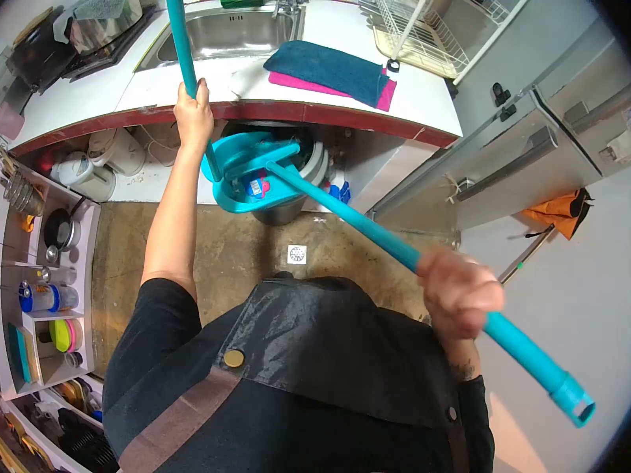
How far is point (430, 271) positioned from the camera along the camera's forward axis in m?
0.175

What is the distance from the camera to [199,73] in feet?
1.395

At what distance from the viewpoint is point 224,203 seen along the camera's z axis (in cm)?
54.9

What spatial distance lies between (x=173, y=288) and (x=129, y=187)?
1331 mm

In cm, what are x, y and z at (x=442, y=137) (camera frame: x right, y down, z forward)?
(32.7, -24.8, 52.1)

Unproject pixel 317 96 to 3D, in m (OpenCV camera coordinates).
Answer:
(0.009, -0.292, 0.448)

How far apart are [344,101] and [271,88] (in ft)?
0.512

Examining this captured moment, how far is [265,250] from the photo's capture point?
4.136ft

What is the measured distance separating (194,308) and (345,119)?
1.557 feet

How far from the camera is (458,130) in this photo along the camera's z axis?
491 millimetres

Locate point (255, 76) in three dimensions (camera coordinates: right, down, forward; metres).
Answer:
(-0.125, -0.350, 0.436)

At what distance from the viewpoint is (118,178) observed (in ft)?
3.676

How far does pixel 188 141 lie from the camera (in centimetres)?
30.1

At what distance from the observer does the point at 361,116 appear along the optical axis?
48.6cm

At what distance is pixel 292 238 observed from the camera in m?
1.297
